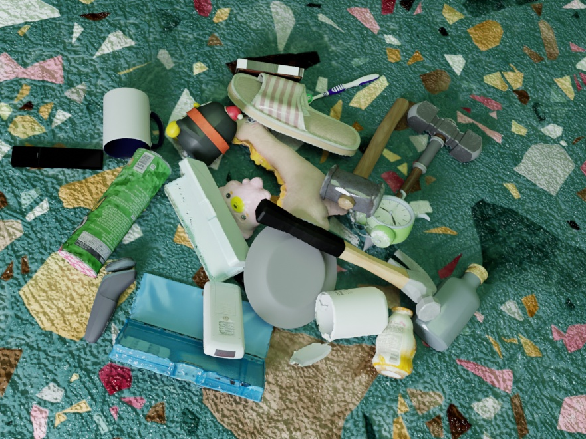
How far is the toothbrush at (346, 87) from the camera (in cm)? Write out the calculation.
Edges: (308, 99), (379, 75)
True size across the view ≈ 14.6 cm
Size in the image = √((379 - 308)² + (99 - 75)²) = 75 px
Focal length ≈ 610 px
Depth = focal length · true size / size in the image = 610 · 14.6 / 75 = 118.7 cm
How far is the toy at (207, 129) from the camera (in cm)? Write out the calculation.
Edges: (234, 105), (187, 155)
True size across the view ≈ 11.7 cm
Size in the image = √((234 - 187)² + (155 - 105)²) = 69 px
Depth = focal length · true size / size in the image = 610 · 11.7 / 69 = 103.4 cm
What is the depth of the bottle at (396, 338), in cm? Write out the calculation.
Edges: (403, 306), (390, 377)
True size across the view ≈ 11.5 cm
Size in the image = √((403 - 390)² + (377 - 306)²) = 72 px
Depth = focal length · true size / size in the image = 610 · 11.5 / 72 = 97.4 cm
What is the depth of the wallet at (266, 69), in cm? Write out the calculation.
Edges: (235, 65), (303, 75)
True size across the view ≈ 12.7 cm
Size in the image = √((303 - 235)² + (75 - 65)²) = 69 px
Depth = focal length · true size / size in the image = 610 · 12.7 / 69 = 112.3 cm
